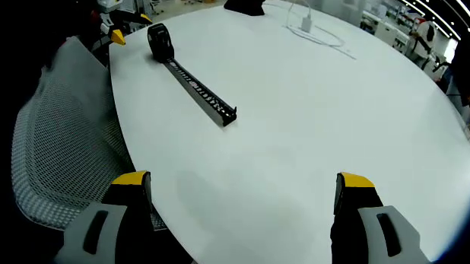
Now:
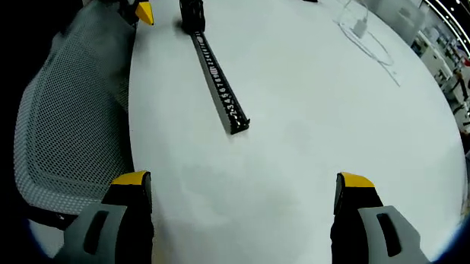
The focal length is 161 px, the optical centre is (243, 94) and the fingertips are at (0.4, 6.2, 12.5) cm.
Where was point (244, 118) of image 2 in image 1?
[230, 109]
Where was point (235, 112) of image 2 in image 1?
[222, 108]
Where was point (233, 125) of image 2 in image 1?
[224, 118]
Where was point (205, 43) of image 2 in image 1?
[179, 66]
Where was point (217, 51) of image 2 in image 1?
[191, 70]
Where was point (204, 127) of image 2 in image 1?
[198, 127]
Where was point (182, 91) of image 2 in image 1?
[169, 106]
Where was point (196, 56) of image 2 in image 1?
[173, 78]
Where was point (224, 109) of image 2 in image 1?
[212, 108]
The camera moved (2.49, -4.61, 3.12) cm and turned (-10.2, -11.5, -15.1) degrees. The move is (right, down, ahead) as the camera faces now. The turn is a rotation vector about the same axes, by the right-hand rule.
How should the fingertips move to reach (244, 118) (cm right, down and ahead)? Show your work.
In image 1: (230, 109)
Lens distortion: small
Corrected for the turn = (230, 109) rotated by (10.2, 11.5, 15.1) degrees = (262, 81)
Disparity in y = 81 − 118 = -37 px
Pixels from centre = 81 − 94 = -13 px
Depth = (focal length × move down − pixels from centre × move ahead) ÷ disparity = (161 × (-4.61) − (-13) × 3.12) ÷ (-37) = (-742.21 − (-40.56)) ÷ (-37) = -701.65 ÷ (-37) = 19.0 cm
Right of the camera = (x − centre x) × depth ÷ focal length = (244 − 243) × 19.0 ÷ 161 = 0.1 cm
Down from the camera = (y − centre y) × depth ÷ focal length = (118 − 94) × 19.0 ÷ 161 = 2.8 cm
Offset = (right, down, depth) − fingertips = (0.1, 2.8, 19.0) − (0.4, 6.2, 12.5) = (-0.3, -3.4, 6.5) cm
If I closed now, would that point be between the fingertips? no
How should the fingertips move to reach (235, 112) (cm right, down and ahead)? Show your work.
In image 1: (222, 108)
Lens distortion: small
Corrected for the turn = (222, 108) rotated by (10.2, 11.5, 15.1) degrees = (255, 78)
Disparity in y = 78 − 112 = -34 px
Pixels from centre = 78 − 94 = -16 px
Depth = (focal length × move down − pixels from centre × move ahead) ÷ disparity = (161 × (-4.61) − (-16) × 3.12) ÷ (-34) = (-742.21 − (-49.92)) ÷ (-34) = -692.29 ÷ (-34) = 20.4 cm
Right of the camera = (x − centre x) × depth ÷ focal length = (235 − 243) × 20.4 ÷ 161 = -1.0 cm
Down from the camera = (y − centre y) × depth ÷ focal length = (112 − 94) × 20.4 ÷ 161 = 2.3 cm
Offset = (right, down, depth) − fingertips = (-1.0, 2.3, 20.4) − (0.4, 6.2, 12.5) = (-1.4, -3.9, 7.9) cm
If I closed now, would that point be between the fingertips? no
